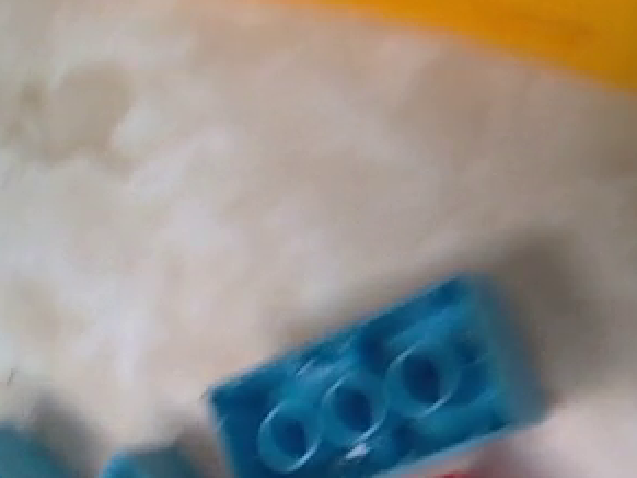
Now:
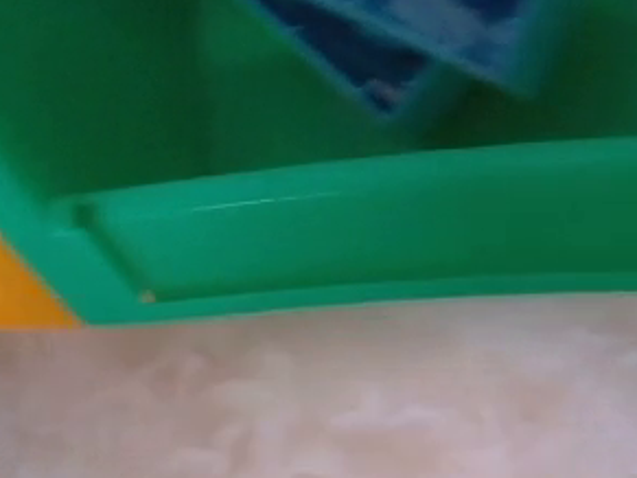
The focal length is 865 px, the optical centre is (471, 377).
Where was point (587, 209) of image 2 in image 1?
out of view
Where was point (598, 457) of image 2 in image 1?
out of view
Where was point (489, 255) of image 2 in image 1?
out of view
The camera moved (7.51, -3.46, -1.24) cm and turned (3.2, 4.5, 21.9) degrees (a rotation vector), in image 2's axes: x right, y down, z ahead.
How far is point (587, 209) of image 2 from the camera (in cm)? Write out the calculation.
Match in image 1: out of view, so can't triangulate
Estimated depth ~ 12.0 cm
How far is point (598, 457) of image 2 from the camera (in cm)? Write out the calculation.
Match in image 1: out of view, so can't triangulate
Estimated depth ~ 16.4 cm
